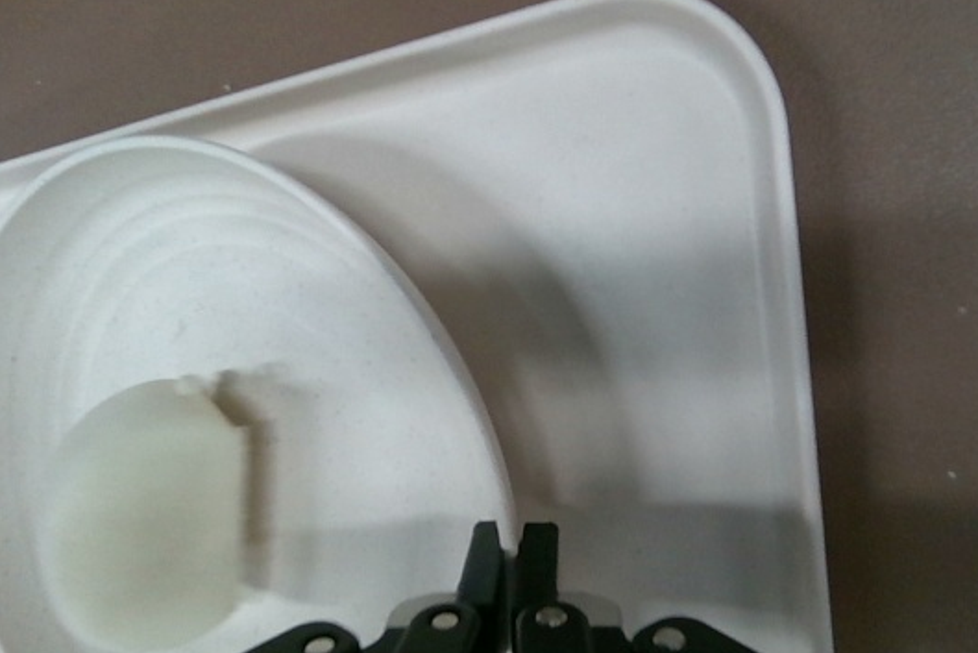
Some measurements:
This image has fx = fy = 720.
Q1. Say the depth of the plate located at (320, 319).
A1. approximately 0.184 m

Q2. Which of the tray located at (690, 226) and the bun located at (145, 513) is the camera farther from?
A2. the bun

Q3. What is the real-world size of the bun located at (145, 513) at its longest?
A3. approximately 0.071 m

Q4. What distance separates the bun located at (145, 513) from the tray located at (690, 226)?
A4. approximately 0.151 m

